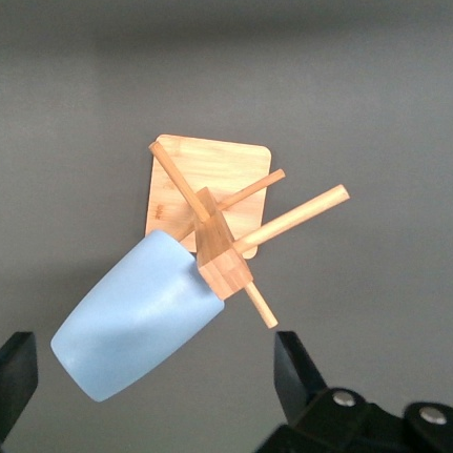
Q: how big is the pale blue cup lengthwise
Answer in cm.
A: 11.2
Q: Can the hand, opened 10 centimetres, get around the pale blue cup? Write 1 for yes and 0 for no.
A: 1
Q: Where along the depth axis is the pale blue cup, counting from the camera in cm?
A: 26.8
